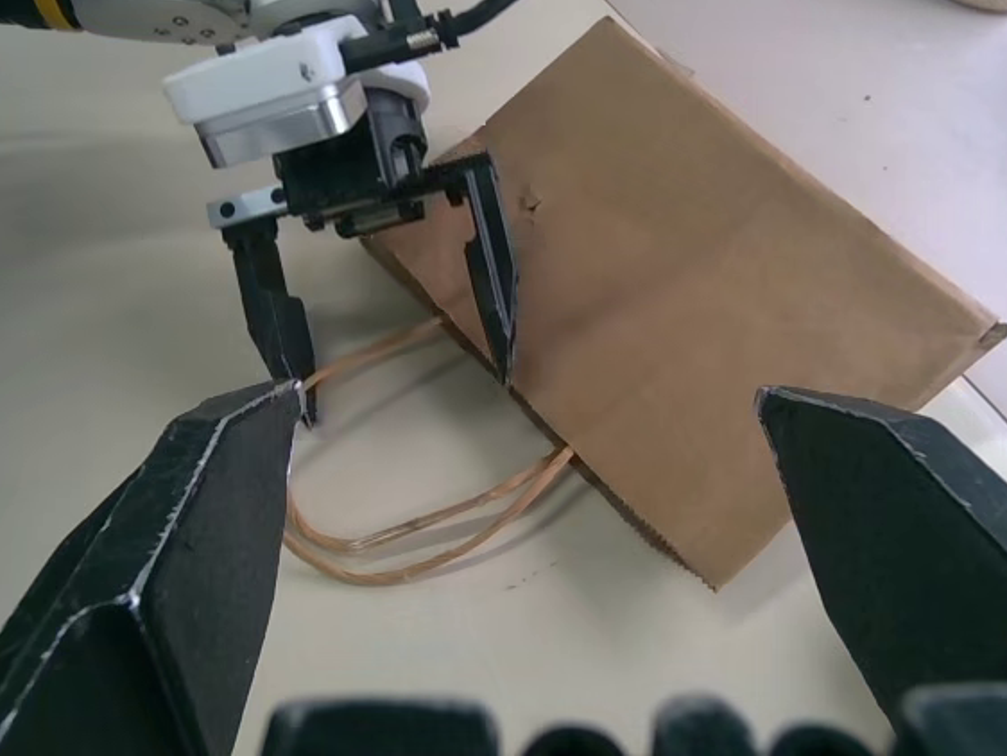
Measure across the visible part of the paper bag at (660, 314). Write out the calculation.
Physical size ≈ 13.6 cm
Opposite edges: (549, 426), (804, 171)
Size in the image = √((804 − 549)² + (426 − 171)²) = 361 px
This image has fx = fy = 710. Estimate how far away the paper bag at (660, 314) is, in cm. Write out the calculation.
Distance = focal length × physical size / size in the image = 710 × 13.6 / 361 = 26.7 cm
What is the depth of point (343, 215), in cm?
24.7
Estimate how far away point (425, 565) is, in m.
0.232
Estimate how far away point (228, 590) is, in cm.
7.2
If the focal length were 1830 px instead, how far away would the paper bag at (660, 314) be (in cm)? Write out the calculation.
Distance = focal length × physical size / size in the image = 1830 × 13.6 / 361 = 68.9 cm
